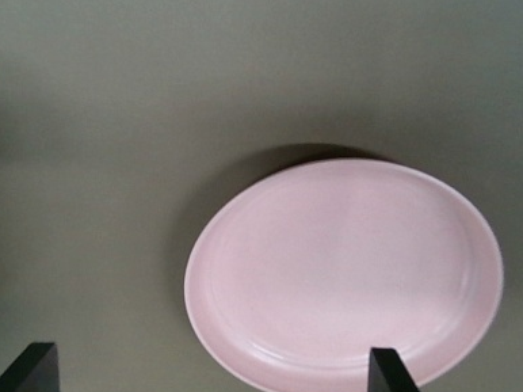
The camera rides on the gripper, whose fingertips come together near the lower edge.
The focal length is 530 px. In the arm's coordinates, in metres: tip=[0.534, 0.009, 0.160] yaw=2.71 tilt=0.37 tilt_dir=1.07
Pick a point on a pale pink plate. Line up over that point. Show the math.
Pale pink plate: at (335, 259)
Spot straight below the gripper: (236, 157)
Error right in the image ≈ 0.062 m
Error up in the image ≈ -0.073 m
Image right, in the arm's axes = (cos(yaw), sin(yaw)) = (cos(2.71), sin(2.71)) = (-0.908, 0.418)
Image up, in the arm's axes = (-sin(yaw), cos(yaw)) = (-0.418, -0.908)
Move = error right × image right + error up × image up = 0.062 × (-0.908, 0.418) + (-0.073) × (-0.418, -0.908) = (-0.026, 0.092) m
New position = tip + move = (0.534, 0.009) + (-0.026, 0.092) = (0.508, 0.101) m
Distance to move = √((-0.026)² + 0.092²) = 0.096 m
Lined up before the move (within 0.02 m)? 0.096 ≥ 0.02, so no
